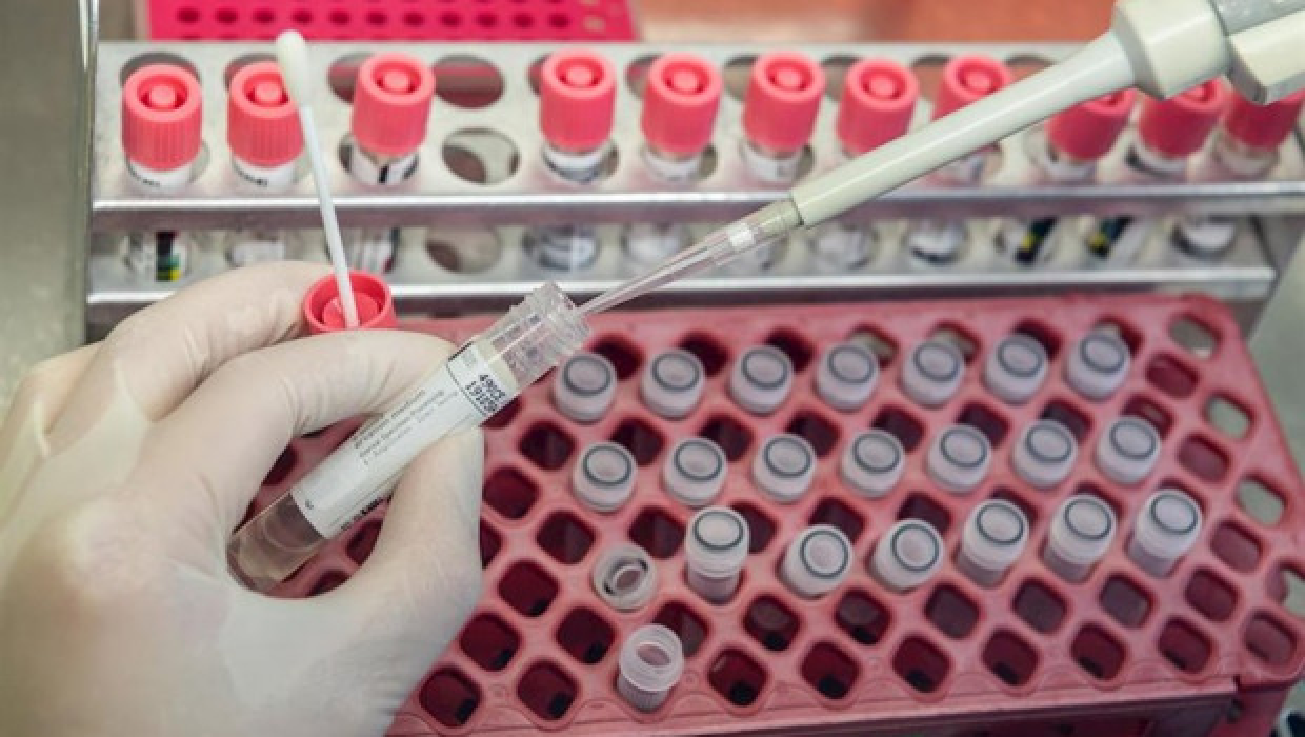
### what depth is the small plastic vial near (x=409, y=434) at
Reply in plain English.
From where the picture was taken, the small plastic vial near (x=409, y=434) is about 0.65 m away.

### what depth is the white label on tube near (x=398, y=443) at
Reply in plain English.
From where the picture was taken, the white label on tube near (x=398, y=443) is about 0.65 m away.

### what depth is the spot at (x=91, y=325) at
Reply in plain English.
From where the picture was taken, the spot at (x=91, y=325) is about 0.74 m away.

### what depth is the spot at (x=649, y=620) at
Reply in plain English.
From where the picture was taken, the spot at (x=649, y=620) is about 0.69 m away.

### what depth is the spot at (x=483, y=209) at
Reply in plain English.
From where the picture was taken, the spot at (x=483, y=209) is about 0.74 m away.

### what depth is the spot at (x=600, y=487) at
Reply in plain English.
From where the picture was taken, the spot at (x=600, y=487) is about 0.71 m away.

